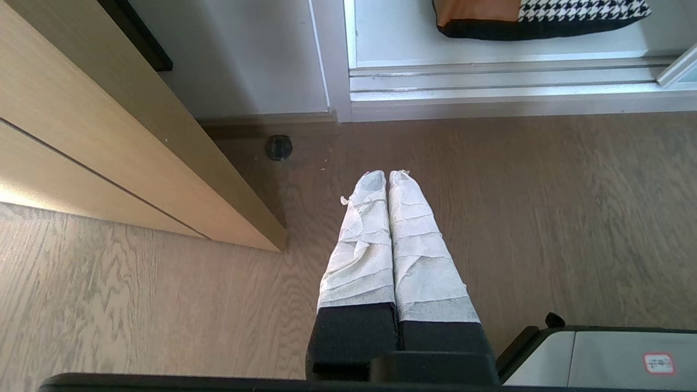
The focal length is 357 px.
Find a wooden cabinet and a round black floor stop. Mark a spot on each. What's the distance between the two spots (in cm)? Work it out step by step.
Wooden cabinet: at (109, 141), depth ≈ 31.4 cm
Round black floor stop: at (278, 147), depth ≈ 82.1 cm
Gap across the image ≈ 8.8 cm
Depth gap = 82.1 - 31.4 = 50.7 cm
Total distance = √(gap across the image² + depth gap²) = √(8.8² + 50.7²) = 51.5 cm
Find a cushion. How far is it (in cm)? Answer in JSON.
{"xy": [539, 19], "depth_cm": 72.8}
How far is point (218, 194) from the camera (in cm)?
41.6
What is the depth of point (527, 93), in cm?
77.4
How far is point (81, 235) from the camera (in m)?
0.774
